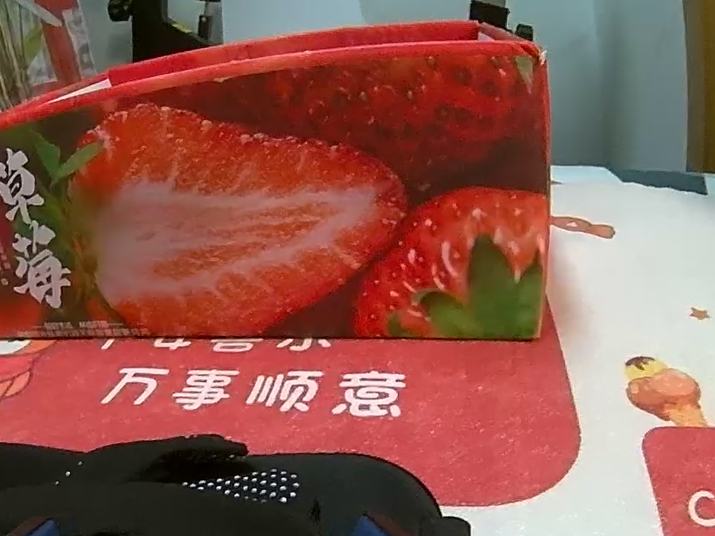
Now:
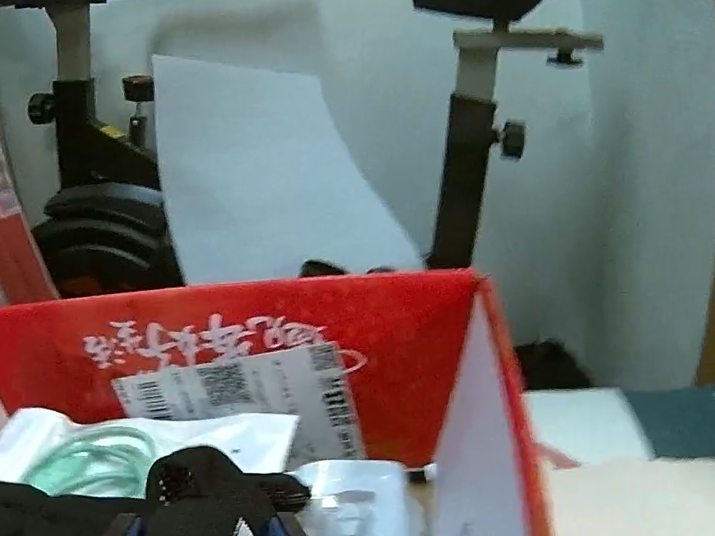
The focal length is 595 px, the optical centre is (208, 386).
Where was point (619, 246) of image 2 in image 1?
[621, 144]
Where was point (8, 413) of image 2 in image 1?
hidden
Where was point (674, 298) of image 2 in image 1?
[663, 165]
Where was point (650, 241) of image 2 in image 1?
[643, 127]
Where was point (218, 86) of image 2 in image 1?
out of view
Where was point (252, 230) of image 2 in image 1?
hidden
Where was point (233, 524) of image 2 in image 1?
moved
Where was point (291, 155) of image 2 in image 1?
hidden
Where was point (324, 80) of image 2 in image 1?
[363, 0]
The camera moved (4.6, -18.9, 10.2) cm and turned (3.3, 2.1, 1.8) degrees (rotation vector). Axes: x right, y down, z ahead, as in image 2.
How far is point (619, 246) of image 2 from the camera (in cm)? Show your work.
Same point in image 1: (621, 144)
Lens distortion: too large to triangulate
Depth ≈ 76.7 cm
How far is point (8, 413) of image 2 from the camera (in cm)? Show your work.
Same point in image 1: hidden, so can't triangulate
Depth ≈ 37.4 cm
